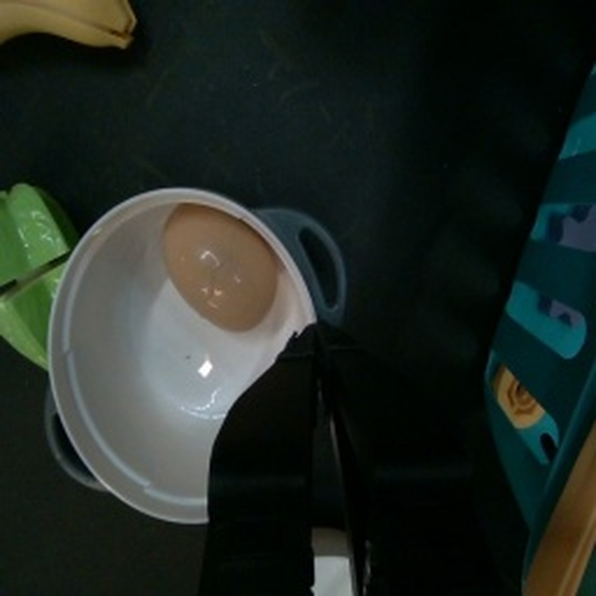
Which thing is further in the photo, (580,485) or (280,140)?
(280,140)

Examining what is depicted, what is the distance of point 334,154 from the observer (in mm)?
194

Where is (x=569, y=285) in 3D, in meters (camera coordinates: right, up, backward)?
(0.112, 0.003, -0.151)

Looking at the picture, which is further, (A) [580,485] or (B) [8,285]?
(B) [8,285]

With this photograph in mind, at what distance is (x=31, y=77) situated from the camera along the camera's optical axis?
0.594 feet

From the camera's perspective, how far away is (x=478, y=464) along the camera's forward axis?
0.23 metres

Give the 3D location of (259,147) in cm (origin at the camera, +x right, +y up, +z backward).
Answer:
(-2.1, 5.8, -19.1)

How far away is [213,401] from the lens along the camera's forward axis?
0.594 ft

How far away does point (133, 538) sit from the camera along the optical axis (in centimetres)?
22.7

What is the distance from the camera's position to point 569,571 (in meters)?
0.11

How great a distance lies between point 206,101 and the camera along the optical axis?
187 mm

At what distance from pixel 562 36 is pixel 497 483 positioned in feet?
0.64

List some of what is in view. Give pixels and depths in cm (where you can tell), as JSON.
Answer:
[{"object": "banana", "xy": [71, 19], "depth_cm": 16.3}, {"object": "pot", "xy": [168, 355]}]

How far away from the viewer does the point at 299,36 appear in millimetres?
184

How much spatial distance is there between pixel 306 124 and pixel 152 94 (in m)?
0.08

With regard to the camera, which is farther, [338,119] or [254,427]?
[338,119]

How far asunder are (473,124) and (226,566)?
19.7cm

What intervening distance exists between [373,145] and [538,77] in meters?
0.09
